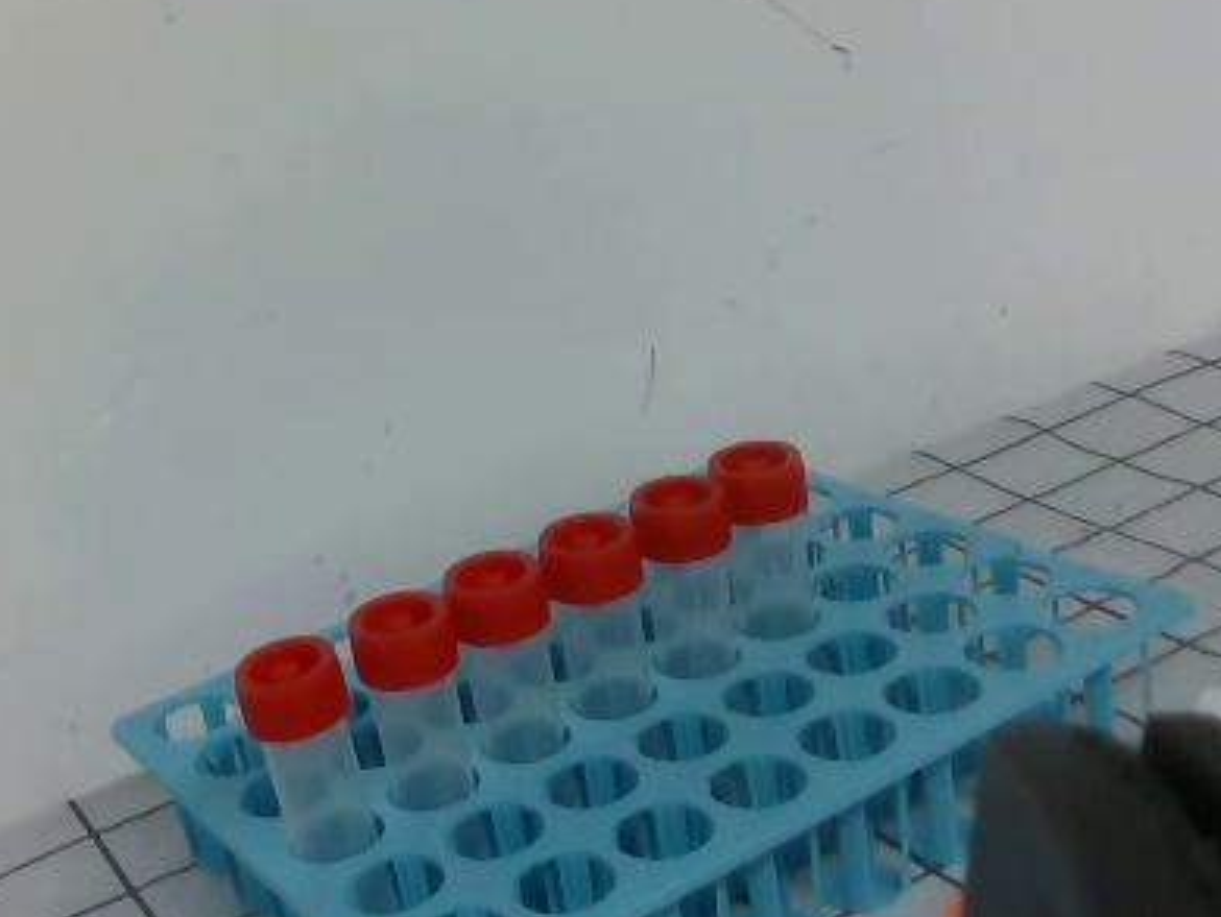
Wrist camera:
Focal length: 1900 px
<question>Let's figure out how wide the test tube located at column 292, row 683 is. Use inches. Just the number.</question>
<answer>0.9</answer>
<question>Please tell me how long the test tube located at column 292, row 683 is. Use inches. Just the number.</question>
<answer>2.5</answer>
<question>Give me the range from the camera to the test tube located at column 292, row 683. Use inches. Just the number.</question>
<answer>20.0</answer>
